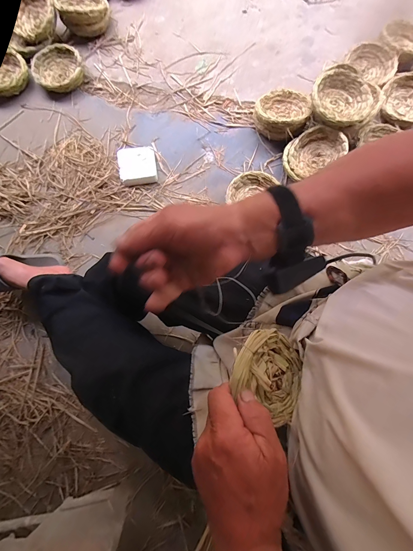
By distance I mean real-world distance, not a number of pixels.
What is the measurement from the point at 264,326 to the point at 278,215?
19.4cm

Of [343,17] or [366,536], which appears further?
[343,17]

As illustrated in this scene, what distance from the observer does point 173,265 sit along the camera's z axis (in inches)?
12.15

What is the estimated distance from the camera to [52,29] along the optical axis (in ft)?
3.47

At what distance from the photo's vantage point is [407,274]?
346 mm

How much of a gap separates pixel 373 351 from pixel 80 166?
99.7cm

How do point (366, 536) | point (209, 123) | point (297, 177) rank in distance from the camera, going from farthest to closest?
point (209, 123), point (297, 177), point (366, 536)

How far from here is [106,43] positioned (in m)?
1.14

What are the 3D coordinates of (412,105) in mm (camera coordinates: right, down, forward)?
(741, -614, 1002)

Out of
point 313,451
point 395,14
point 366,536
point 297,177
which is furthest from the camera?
point 395,14

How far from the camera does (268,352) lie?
321 millimetres

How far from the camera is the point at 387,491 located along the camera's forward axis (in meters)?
0.19

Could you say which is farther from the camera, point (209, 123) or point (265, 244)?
point (209, 123)

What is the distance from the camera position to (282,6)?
1149 mm

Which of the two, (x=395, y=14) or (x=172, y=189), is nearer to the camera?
(x=172, y=189)

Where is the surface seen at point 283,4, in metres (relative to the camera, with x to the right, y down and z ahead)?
(0.318, -1.120, 1.148)

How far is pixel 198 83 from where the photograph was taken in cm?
108.4

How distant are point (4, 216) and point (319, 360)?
1.08 meters

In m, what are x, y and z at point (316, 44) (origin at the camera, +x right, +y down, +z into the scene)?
(0.438, -0.920, 1.107)

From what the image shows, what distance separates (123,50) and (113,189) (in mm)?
642

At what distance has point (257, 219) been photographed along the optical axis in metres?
0.28

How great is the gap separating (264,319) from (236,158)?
2.484ft

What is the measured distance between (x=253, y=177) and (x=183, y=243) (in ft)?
2.39
